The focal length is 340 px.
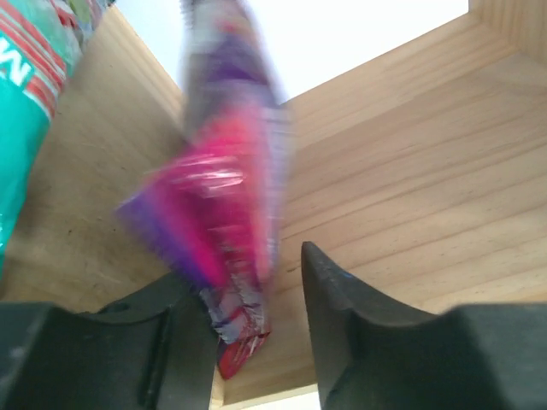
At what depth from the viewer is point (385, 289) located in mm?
145

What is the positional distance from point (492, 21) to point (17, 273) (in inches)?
10.73

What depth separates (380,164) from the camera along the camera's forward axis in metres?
0.19

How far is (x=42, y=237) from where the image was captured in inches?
3.86

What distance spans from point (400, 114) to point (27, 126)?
18.8 centimetres

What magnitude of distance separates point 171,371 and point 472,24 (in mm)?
264

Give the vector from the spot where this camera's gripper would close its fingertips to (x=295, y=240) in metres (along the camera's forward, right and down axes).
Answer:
(0.032, 0.017, 0.000)

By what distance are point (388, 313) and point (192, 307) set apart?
0.157 feet

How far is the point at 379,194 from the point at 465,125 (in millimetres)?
59

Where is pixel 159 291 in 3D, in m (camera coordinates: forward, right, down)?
(0.088, -0.028, 0.022)

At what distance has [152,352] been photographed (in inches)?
2.29

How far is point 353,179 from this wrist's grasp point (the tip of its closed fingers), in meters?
0.07

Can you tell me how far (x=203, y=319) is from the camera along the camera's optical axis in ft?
0.33

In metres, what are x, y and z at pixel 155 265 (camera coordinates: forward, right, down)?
(0.144, -0.048, 0.025)

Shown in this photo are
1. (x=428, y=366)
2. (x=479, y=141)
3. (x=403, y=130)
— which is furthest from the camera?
(x=403, y=130)

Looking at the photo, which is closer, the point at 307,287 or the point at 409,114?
the point at 307,287

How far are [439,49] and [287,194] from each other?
0.14 meters

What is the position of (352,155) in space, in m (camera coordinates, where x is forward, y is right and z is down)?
(0.199, 0.051, -0.032)

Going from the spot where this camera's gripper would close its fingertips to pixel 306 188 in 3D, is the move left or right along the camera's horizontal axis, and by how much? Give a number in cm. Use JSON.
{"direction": "right", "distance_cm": 2.5}

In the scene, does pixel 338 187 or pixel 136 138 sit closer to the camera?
pixel 136 138

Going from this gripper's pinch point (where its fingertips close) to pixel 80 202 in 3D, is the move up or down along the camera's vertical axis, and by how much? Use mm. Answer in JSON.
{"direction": "up", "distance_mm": 20}

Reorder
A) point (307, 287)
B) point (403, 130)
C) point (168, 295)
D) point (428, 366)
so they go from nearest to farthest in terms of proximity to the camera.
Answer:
point (428, 366) < point (168, 295) < point (307, 287) < point (403, 130)

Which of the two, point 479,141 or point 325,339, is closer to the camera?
point 325,339

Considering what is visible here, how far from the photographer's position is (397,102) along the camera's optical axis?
0.686ft

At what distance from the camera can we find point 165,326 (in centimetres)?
6.4

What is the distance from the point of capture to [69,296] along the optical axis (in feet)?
0.33

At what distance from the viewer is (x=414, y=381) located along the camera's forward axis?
0.05 m
